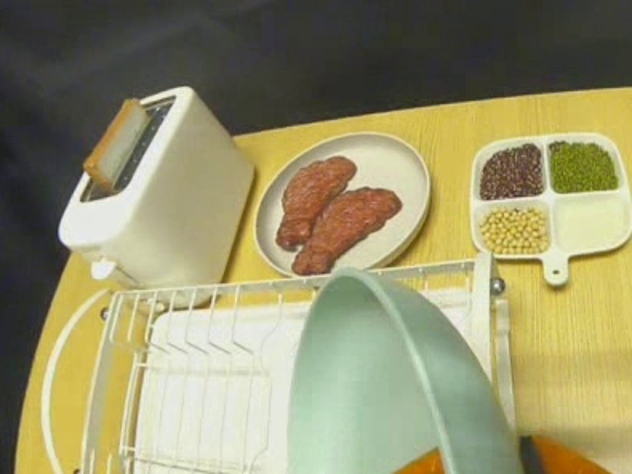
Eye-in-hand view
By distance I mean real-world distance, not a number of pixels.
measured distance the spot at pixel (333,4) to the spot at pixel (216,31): 17.1 cm.
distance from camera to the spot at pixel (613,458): 31.7 cm.
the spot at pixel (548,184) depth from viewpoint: 47.7 cm.
